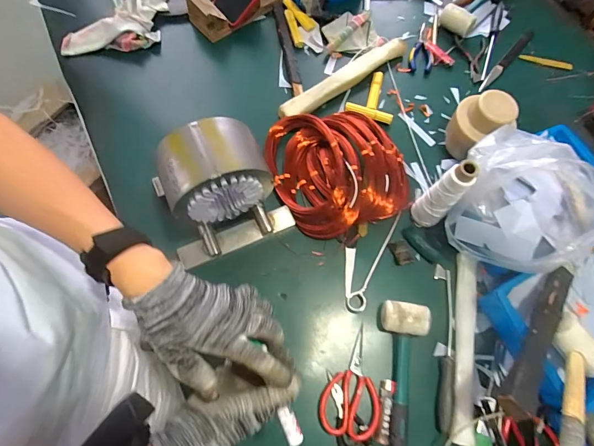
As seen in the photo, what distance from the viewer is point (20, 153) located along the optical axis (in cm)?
31.9

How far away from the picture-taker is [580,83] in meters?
0.738

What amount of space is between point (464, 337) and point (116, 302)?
0.517 meters

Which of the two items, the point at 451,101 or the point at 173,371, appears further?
the point at 451,101

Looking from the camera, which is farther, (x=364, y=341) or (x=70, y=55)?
(x=70, y=55)

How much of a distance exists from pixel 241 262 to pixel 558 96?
779mm

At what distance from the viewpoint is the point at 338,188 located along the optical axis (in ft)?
2.080

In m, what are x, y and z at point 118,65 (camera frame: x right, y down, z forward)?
(-0.363, -0.323, 0.740)

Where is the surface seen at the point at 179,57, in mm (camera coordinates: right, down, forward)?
(-249, -354, 768)

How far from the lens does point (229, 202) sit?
530 millimetres

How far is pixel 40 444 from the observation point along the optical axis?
32.5 centimetres

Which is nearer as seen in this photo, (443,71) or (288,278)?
(288,278)

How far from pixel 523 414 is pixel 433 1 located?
897 mm

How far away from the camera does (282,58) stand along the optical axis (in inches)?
29.07

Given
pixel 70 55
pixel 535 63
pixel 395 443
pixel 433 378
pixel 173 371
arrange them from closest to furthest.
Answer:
pixel 173 371 < pixel 395 443 < pixel 433 378 < pixel 70 55 < pixel 535 63

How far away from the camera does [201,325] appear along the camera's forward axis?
322mm

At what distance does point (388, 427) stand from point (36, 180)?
530mm

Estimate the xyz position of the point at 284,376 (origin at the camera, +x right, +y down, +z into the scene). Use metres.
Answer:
(-0.011, 0.141, 0.323)

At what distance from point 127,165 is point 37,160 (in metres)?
0.521

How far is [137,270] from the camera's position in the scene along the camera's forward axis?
1.068 ft

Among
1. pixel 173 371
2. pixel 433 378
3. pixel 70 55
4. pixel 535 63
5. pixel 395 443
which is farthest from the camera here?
pixel 535 63

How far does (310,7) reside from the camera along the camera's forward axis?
782mm

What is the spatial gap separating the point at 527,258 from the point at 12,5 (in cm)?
179.9
